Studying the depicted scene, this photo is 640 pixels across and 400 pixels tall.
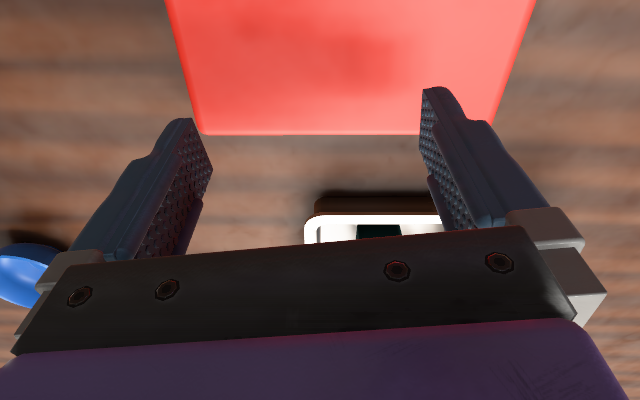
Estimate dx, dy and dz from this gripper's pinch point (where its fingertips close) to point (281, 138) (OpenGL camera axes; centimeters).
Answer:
(-2.6, 1.9, -12.2)

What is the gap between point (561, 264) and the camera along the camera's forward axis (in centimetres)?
7.0

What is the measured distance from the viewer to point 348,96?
0.193 metres

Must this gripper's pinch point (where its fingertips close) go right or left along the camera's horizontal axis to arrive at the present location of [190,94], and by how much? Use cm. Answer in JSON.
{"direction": "left", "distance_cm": 6.8}

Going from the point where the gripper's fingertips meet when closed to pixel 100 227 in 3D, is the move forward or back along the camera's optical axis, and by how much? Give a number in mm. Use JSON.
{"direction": "back", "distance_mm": 54}

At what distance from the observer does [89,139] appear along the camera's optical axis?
0.272 meters

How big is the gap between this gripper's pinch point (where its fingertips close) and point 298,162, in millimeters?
137

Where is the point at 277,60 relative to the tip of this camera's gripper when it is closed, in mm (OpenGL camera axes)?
(-17, 43, -30)

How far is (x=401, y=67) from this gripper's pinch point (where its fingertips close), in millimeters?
71

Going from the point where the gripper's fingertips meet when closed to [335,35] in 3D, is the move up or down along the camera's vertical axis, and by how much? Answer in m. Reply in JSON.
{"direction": "up", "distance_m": 0.053}

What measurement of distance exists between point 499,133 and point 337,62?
0.160 metres

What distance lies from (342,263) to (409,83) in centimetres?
15.1

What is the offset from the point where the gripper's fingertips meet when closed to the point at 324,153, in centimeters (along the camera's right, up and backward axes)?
(0.8, 0.8, -13.1)

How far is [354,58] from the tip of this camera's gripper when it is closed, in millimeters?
57

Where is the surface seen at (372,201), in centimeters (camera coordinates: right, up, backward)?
(4.6, -0.1, -30.4)

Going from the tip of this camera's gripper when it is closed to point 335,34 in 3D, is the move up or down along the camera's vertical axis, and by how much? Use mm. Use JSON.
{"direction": "up", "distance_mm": 53}

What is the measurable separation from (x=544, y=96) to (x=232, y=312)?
277 millimetres

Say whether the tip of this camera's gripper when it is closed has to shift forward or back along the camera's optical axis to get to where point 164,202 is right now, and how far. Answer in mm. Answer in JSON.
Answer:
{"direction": "back", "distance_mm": 35}

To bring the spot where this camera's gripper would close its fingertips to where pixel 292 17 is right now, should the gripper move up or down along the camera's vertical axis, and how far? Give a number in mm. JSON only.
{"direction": "up", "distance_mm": 59}

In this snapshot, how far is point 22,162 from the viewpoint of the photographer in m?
0.286
